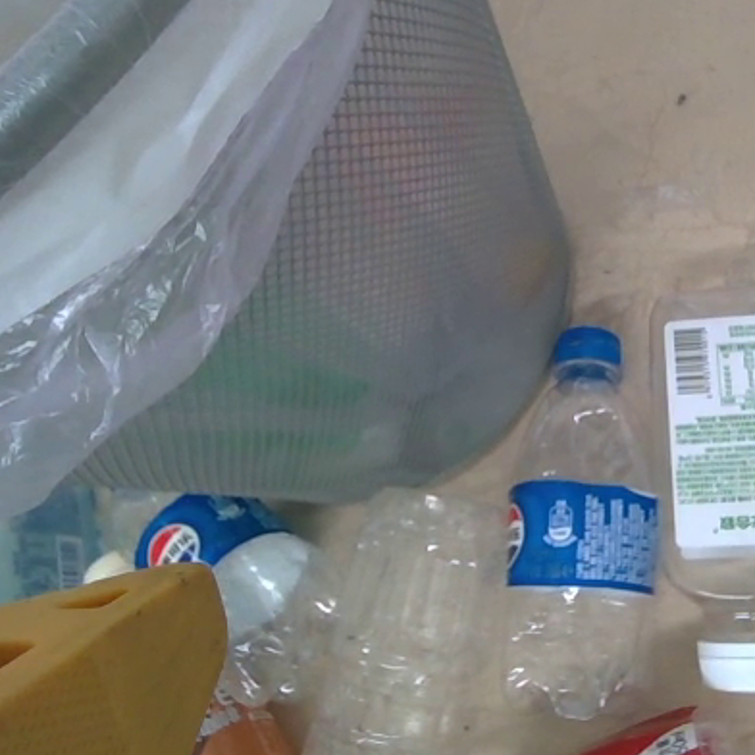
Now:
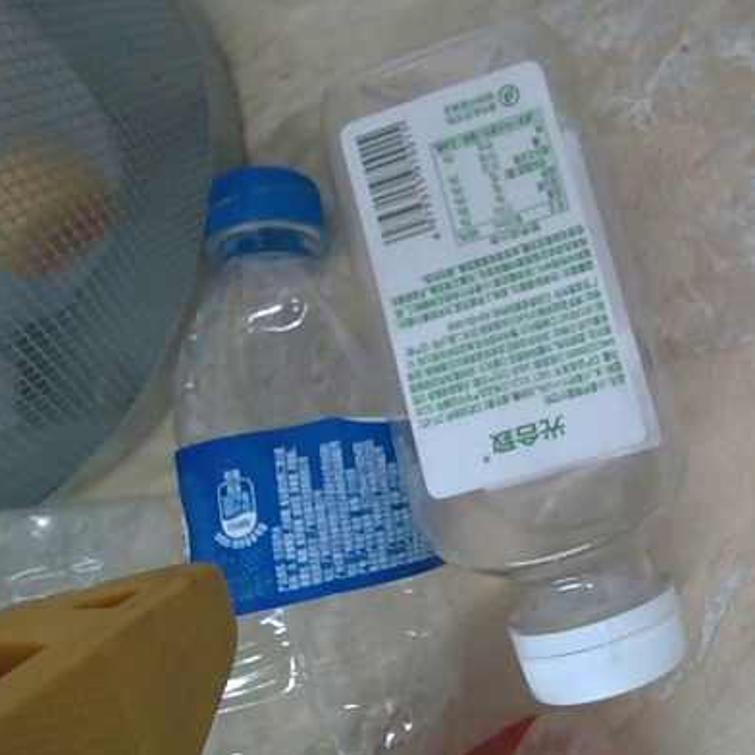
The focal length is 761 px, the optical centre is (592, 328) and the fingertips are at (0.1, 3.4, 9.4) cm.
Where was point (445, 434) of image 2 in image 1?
[693, 510]
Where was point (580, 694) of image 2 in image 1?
[741, 685]
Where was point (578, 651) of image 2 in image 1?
[744, 657]
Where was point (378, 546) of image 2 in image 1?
[633, 568]
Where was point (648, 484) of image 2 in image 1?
out of view
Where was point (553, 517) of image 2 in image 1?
[743, 575]
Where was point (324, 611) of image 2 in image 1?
[598, 597]
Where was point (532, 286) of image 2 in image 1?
out of view
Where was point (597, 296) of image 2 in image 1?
out of view
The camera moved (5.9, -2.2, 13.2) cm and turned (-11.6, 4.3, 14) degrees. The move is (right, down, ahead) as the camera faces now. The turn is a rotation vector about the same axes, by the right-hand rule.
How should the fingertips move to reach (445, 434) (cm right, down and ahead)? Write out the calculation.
Match in image 1: (693, 510)
Lens distortion: small
Corrected for the turn = (693, 510) rotated by (11.6, -4.3, -14) degrees = (655, 331)
Disparity in x = 655 - 445 = 210 px
Pixels from centre = 655 - 592 = 63 px
Depth = (focal length * move right - pixels from centre * move ahead) / disparity = (761 * 5.9 - 63 * 13.2) / 210 = (4489.9 - 831.6) / 210 = 3658.3 / 210 = 17.4 cm
Right of the camera = (x - centre x) * depth / focal length = (445 - 592) * 17.4 / 761 = -3.4 cm
Down from the camera = (y - centre y) * depth / focal length = (434 - 328) * 17.4 / 761 = 2.4 cm
Offset = (right, down, depth) - fingertips = (-3.4, 2.4, 17.4) - (0.1, 3.4, 9.4) = (-3.5, -1.0, 8.0) cm
Between the fingers? no
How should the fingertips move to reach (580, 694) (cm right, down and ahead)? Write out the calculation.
Match in image 1: (741, 685)
Lens distortion: small
Corrected for the turn = (741, 685) rotated by (11.6, -4.3, -14) degrees = (733, 474)
Disparity in y = 474 - 694 = -220 px
Pixels from centre = 474 - 328 = 146 px
Depth = (focal length * move down - pixels from centre * move ahead) / disparity = (761 * (-2.2) - 146 * 13.2) / (-220) = (-1674.2 - 1927.2) / (-220) = -3601.4 / (-220) = 16.4 cm
Right of the camera = (x - centre x) * depth / focal length = (580 - 592) * 16.4 / 761 = -0.3 cm
Down from the camera = (y - centre y) * depth / focal length = (694 - 328) * 16.4 / 761 = 7.9 cm
Offset = (right, down, depth) - fingertips = (-0.3, 7.9, 16.4) - (0.1, 3.4, 9.4) = (-0.4, 4.5, 7.0) cm
Between the fingers? no
